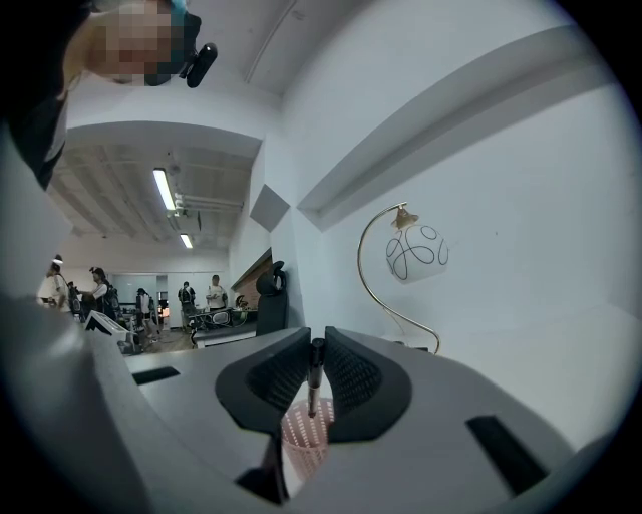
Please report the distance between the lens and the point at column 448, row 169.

Roughly 378 mm from the viewpoint.

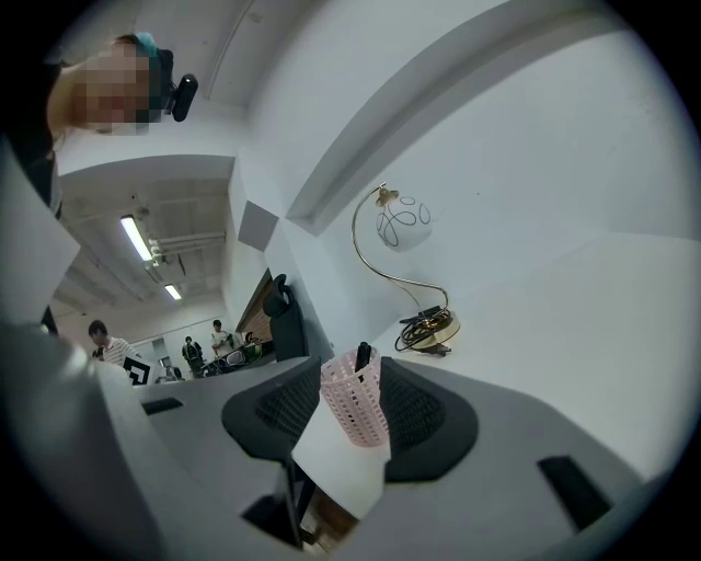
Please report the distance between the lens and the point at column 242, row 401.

Roughly 52 mm from the viewpoint.

